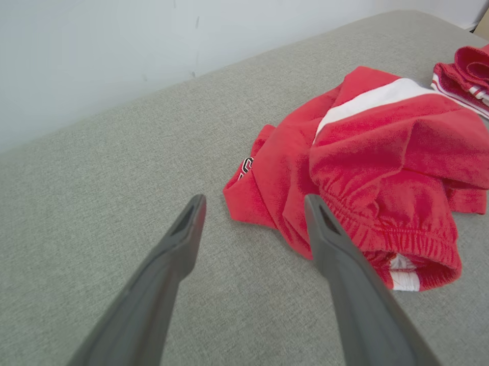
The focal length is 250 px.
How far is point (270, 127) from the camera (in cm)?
23.9
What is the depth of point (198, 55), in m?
0.469
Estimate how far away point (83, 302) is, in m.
0.163
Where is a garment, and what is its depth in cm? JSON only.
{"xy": [381, 148], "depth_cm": 11.6}
